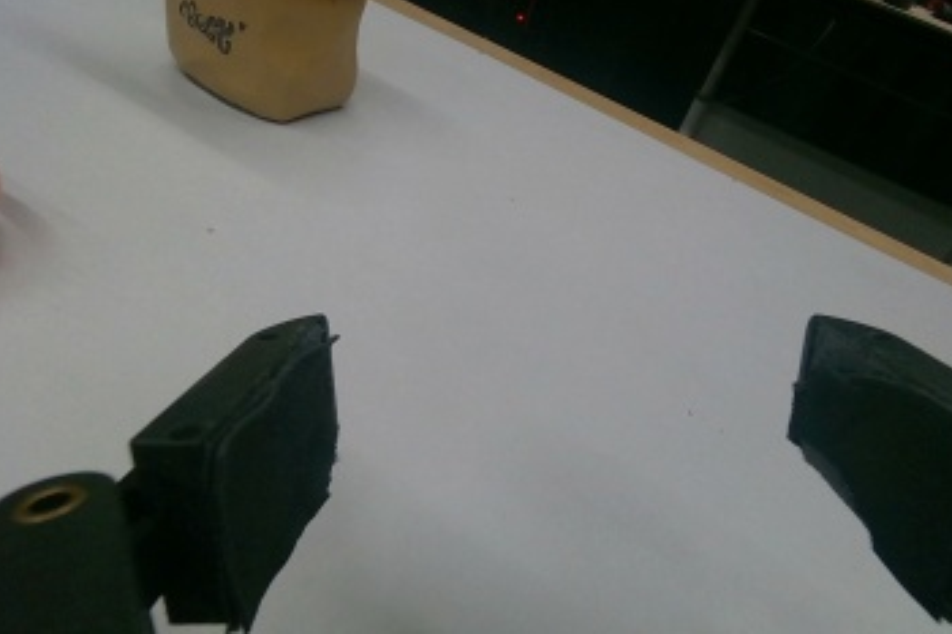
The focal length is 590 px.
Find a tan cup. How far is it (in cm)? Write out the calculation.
Location: (262, 34)
Edge pixels: (172, 51), (354, 51)
Apparent size = 354 - 172 = 182 px
Real size ~ 8.1 cm
Depth = focal length * real size / apparent size = 590 * 8.1 / 182 = 26.3 cm
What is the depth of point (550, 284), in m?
0.23
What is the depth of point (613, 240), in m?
0.28
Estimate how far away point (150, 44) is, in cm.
28.9
